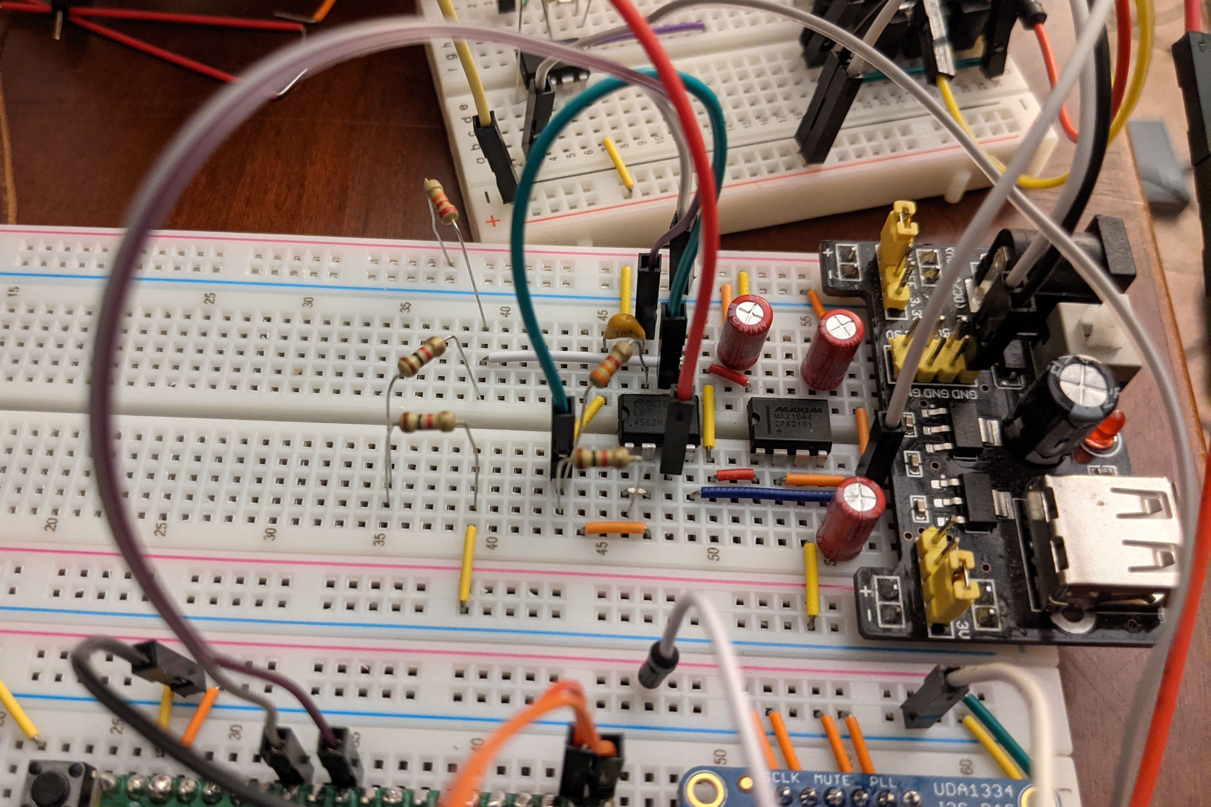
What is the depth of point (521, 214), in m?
0.10
